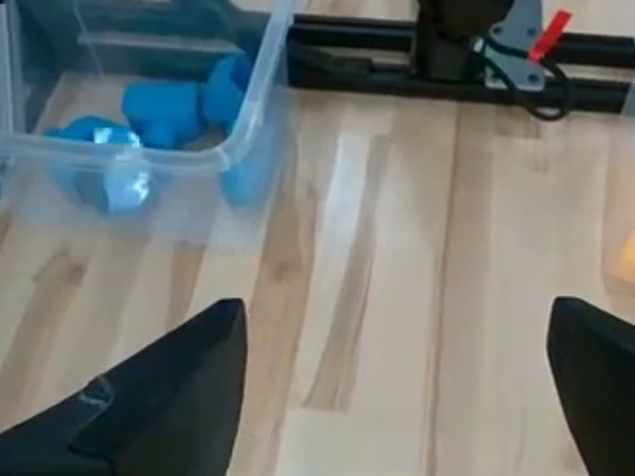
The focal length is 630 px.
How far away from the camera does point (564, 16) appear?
0.51 meters

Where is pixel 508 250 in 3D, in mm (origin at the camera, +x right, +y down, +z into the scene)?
(146, 9, 478)

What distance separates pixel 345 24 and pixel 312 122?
10.5 cm

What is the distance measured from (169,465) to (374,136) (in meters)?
0.49

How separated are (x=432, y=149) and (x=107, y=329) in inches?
11.58

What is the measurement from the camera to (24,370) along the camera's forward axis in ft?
1.53

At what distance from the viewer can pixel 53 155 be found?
0.37 m

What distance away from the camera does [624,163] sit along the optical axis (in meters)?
0.51

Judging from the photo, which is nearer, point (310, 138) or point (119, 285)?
point (119, 285)

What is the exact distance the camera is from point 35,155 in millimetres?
373

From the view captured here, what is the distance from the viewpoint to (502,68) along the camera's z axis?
525 mm

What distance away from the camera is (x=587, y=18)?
58.5cm

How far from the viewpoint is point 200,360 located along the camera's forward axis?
3.22 inches

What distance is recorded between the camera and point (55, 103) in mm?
586

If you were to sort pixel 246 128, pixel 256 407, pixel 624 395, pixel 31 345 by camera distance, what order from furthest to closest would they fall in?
pixel 31 345
pixel 256 407
pixel 246 128
pixel 624 395

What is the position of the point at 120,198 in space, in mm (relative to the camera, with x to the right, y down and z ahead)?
(-144, -30, 472)

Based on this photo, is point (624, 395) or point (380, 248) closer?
point (624, 395)

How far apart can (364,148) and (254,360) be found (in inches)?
7.94

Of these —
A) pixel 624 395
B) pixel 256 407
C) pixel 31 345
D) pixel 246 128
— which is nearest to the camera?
pixel 624 395

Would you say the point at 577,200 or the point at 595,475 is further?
the point at 577,200

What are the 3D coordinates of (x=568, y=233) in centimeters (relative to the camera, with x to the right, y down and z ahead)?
(19.5, -0.4, 48.0)

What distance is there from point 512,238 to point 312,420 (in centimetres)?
20.3

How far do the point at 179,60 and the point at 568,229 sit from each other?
36.1cm
